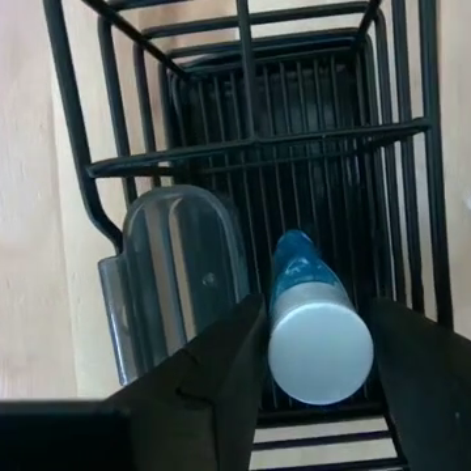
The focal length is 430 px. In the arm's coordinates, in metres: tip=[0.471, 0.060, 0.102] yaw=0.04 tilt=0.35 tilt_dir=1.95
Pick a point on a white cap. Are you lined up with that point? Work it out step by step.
White cap: at (309, 308)
Spot straight below the gripper: (320, 313)
Gap right in the image: about -0.001 m
Gap up in the image: about 0.004 m
Image right, in the arm's axes = (cos(yaw), sin(yaw)) = (cos(0.04), sin(0.04)) = (0.999, 0.040)
Image up, in the arm's axes = (-sin(yaw), cos(yaw)) = (-0.040, 0.999)
Move = gap right * image right + gap up * image up = -0.001 * (0.999, 0.040) + 0.004 * (-0.040, 0.999) = (-0.001, 0.004) m
Target = tip + move = (0.471, 0.060) + (-0.001, 0.004) = (0.470, 0.064) m
Distance to move = sqrt((-0.001)^2 + 0.004^2) = 0.004 m
Lined up (within 0.02 m)? 0.004 < 0.02, so yes
